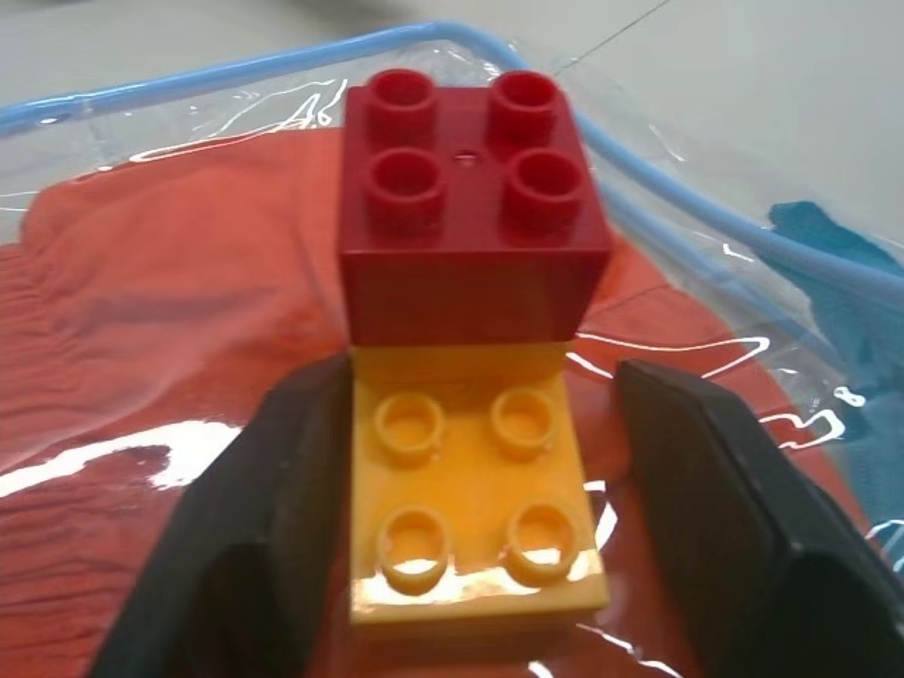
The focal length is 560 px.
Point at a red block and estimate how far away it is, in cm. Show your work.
Location: (475, 233)
Endpoints: (342, 208), (601, 208)
Span in pixels = 601 - 342 = 259 px
Physical span: about 3.5 cm
Distance = focal length * physical span / span in pixels = 560 * 3.5 / 259 = 7.6 cm
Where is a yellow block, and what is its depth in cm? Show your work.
Location: (472, 526)
Endpoints: (474, 346), (480, 628)
Span in pixels = sqrt((480 - 474)^2 + (628 - 346)^2) = 282 px
Physical span: about 3.9 cm
Distance = focal length * physical span / span in pixels = 560 * 3.9 / 282 = 7.7 cm
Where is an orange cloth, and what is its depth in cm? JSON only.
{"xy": [167, 283], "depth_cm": 10.7}
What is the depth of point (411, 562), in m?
0.072
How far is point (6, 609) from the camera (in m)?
0.078
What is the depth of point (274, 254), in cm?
11.3
